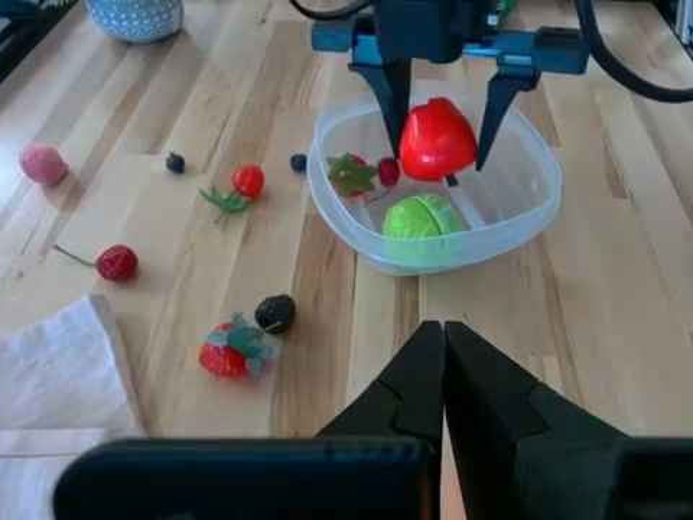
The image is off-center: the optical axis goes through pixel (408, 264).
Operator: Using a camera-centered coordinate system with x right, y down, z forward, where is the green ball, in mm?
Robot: (9, -30, 301)
